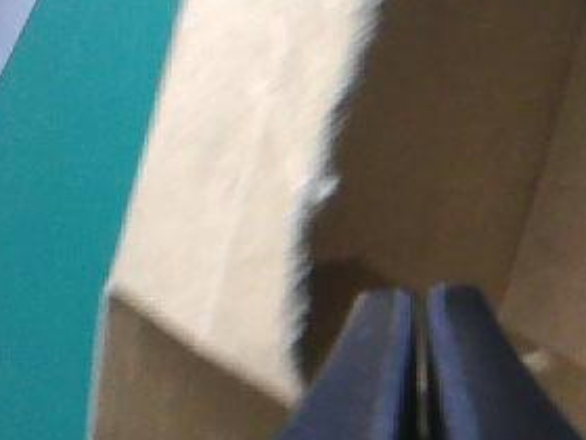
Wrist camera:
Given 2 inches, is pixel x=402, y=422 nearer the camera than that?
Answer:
no
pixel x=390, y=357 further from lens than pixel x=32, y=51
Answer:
no
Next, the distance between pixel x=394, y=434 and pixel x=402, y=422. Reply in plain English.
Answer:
They're about 0.2 inches apart.
